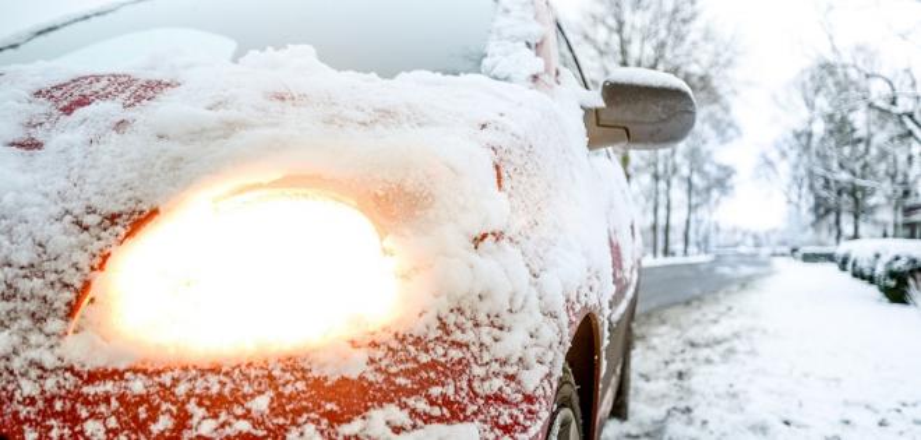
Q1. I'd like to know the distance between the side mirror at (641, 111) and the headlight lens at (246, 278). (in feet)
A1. 3.3

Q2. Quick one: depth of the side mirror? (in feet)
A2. 6.4

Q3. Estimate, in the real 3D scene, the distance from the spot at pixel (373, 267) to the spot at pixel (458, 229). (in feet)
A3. 0.4

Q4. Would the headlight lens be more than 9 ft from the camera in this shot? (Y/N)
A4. N

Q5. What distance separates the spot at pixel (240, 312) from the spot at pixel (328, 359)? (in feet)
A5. 0.5

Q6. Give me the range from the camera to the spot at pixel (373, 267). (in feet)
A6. 4.2

